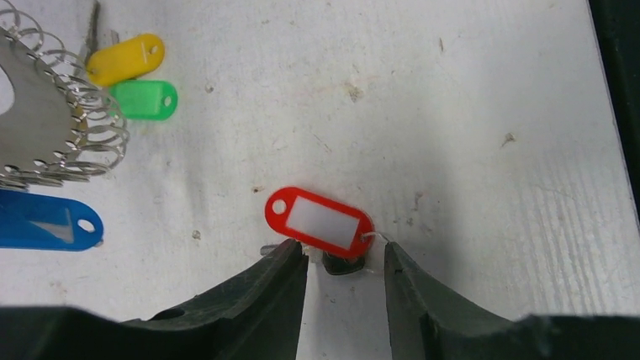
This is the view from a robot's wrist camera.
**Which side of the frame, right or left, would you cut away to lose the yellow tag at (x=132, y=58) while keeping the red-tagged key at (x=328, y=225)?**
left

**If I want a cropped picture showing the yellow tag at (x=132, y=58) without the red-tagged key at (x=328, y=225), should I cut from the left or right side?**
right

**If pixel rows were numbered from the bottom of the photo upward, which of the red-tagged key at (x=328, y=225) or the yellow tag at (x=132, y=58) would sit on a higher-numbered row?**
the yellow tag

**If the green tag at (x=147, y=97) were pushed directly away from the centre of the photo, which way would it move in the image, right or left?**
left

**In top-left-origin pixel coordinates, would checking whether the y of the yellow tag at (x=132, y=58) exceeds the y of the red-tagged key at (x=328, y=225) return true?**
no

